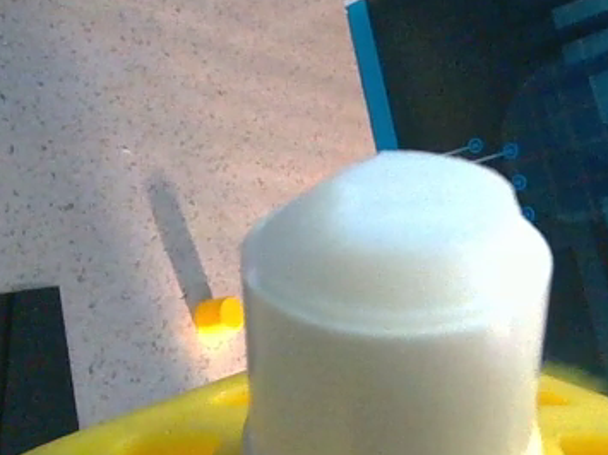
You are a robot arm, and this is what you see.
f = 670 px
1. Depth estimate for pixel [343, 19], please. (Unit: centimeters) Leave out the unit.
76.3
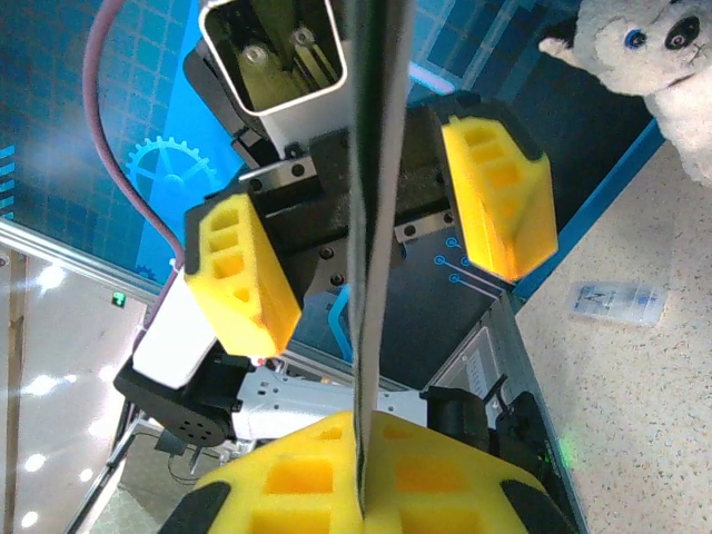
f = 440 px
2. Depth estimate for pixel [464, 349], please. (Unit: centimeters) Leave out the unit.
77.2
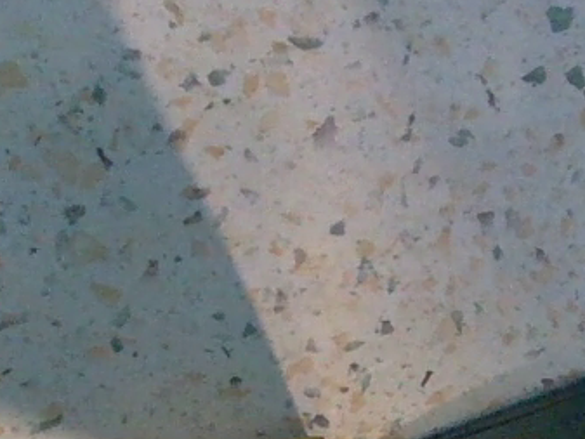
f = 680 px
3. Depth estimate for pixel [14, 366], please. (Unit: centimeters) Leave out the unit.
8.4
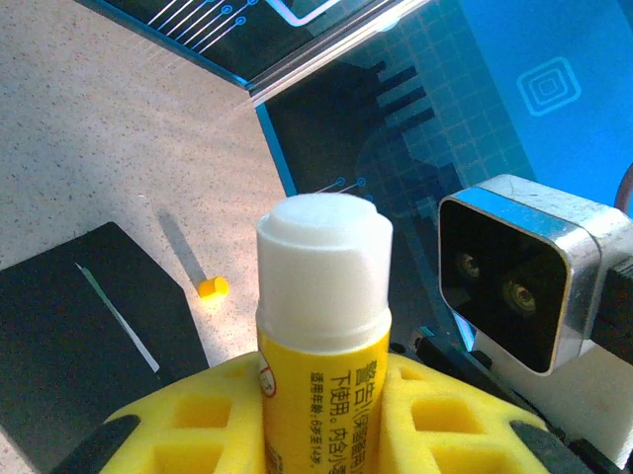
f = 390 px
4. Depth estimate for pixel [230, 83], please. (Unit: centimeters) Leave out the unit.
71.0
